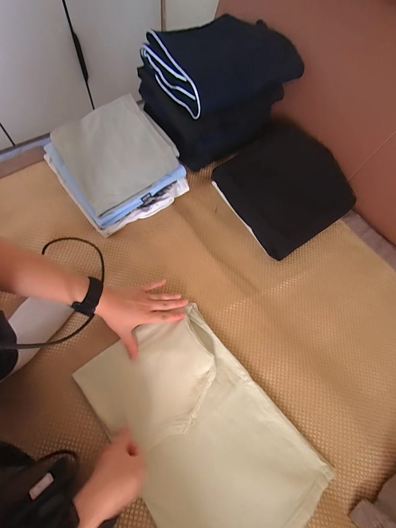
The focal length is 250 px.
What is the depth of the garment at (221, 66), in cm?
56.4
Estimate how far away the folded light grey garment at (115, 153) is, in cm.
57.2
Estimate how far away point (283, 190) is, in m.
0.508
